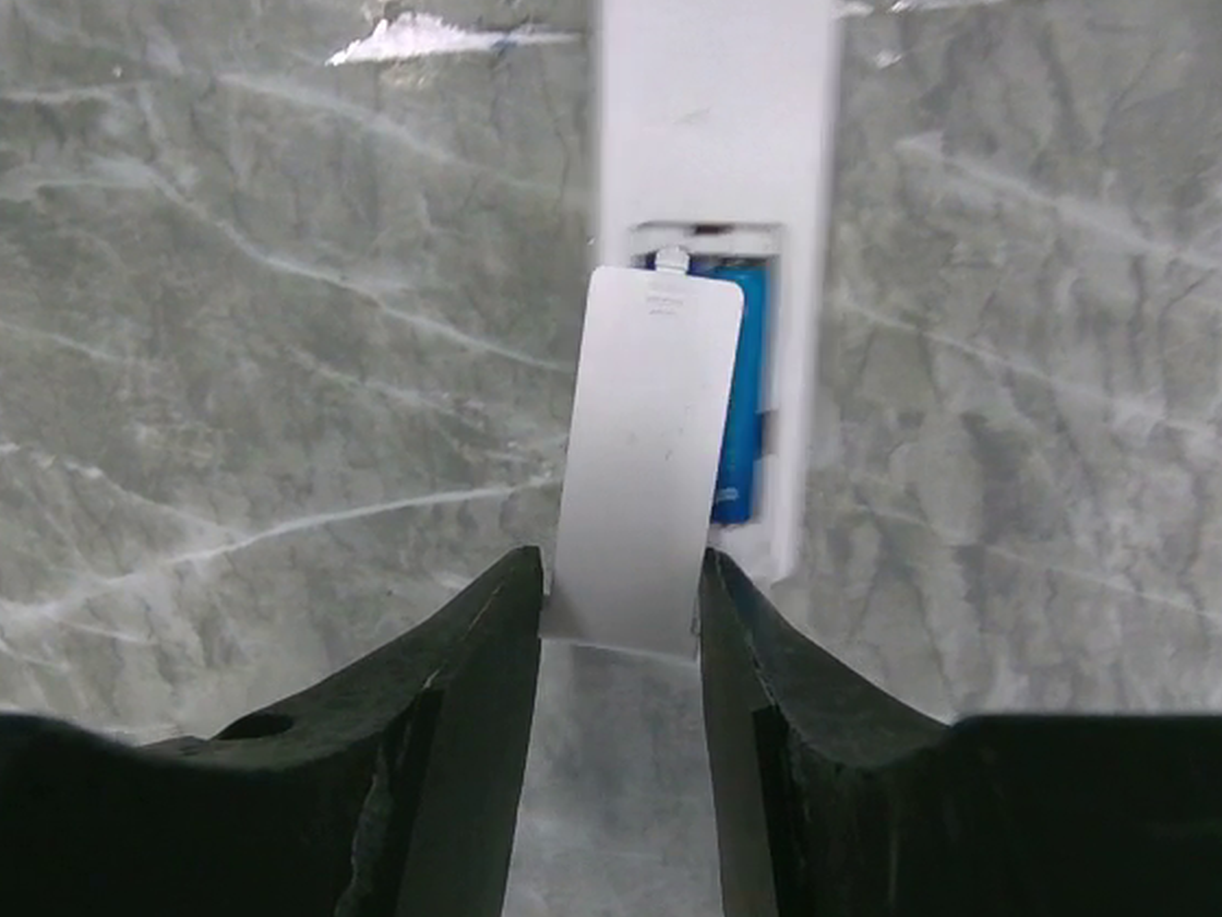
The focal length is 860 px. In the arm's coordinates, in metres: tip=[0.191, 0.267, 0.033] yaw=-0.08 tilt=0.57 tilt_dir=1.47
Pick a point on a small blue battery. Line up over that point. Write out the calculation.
Small blue battery: pixel (734, 494)
Going straight down, the gripper lands at: (616, 572)
Error right in the picture ≈ 0.021 m
Error up in the picture ≈ 0.014 m
Picture right, in the arm's axes = (cos(yaw), sin(yaw)) = (cos(-0.08), sin(-0.08)) = (0.997, -0.080)
Picture up, in the arm's axes = (-sin(yaw), cos(yaw)) = (0.080, 0.997)
Move = error right × picture right + error up × picture up = 0.021 × (0.997, -0.080) + 0.014 × (0.080, 0.997) = (0.022, 0.012) m
Goal = tip + move = (0.191, 0.267) + (0.022, 0.012) = (0.213, 0.279) m
Length of the move = √(0.022² + 0.012²) = 0.025 m
Lined up already (within 0.02 m)? 0.025 ≥ 0.02, so no
